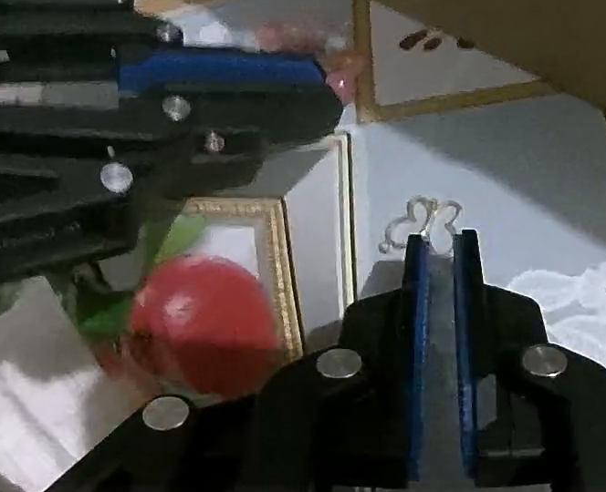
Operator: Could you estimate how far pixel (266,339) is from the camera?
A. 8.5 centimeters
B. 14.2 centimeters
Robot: B
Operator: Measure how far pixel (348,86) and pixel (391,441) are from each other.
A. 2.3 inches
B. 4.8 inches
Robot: B
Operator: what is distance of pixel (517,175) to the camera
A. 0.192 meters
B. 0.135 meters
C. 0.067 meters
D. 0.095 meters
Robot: B
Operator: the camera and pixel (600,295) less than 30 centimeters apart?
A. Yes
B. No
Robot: A
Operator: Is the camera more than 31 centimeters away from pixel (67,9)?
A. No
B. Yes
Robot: A
